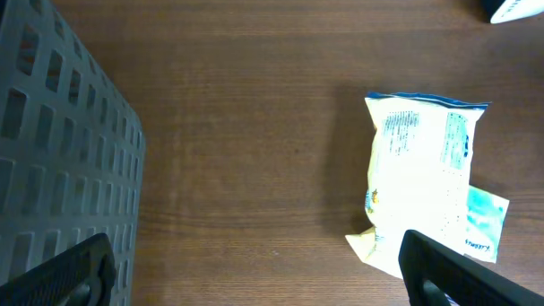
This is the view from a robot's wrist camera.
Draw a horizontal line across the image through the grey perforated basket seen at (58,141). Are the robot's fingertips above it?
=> No.
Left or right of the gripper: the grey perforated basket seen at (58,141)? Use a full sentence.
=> With the gripper as reference, the grey perforated basket sits to the left.
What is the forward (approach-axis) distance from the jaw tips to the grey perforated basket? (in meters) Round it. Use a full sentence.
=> To be level with the grey perforated basket, the gripper must still advance 0.10 m.
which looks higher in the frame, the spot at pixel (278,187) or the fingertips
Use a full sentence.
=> The spot at pixel (278,187) is higher in the frame.
